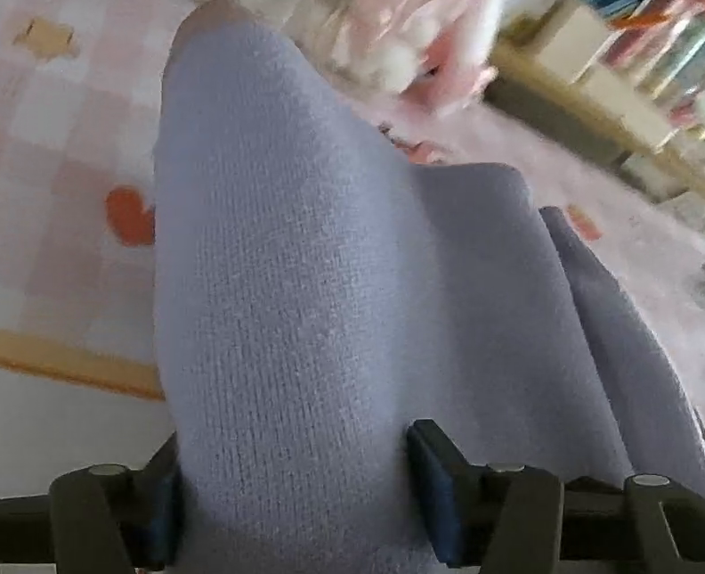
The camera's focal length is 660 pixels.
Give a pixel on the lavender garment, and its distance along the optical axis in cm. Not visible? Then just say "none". column 311, row 289, 14.1 cm
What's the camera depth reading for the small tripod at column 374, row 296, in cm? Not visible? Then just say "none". none
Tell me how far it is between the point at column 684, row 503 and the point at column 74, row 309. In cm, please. About 20.6 cm
